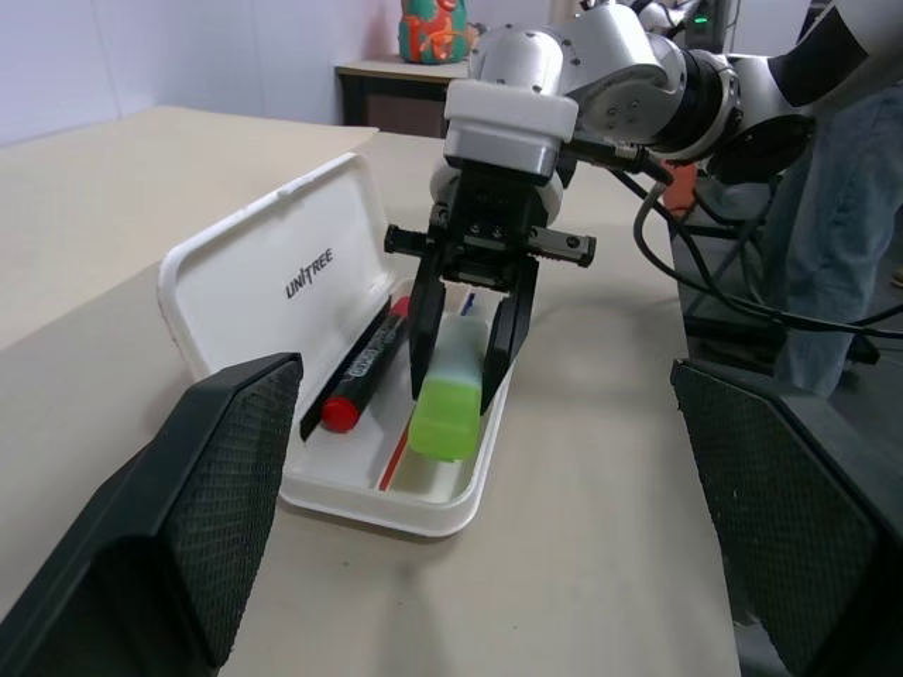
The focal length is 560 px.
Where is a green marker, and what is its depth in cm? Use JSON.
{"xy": [447, 391], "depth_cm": 22.9}
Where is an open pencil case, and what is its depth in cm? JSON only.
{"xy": [289, 282], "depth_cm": 23.8}
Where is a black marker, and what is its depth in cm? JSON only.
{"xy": [361, 373], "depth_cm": 25.2}
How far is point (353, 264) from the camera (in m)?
0.297
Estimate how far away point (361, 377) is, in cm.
25.0
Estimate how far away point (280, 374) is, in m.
0.093
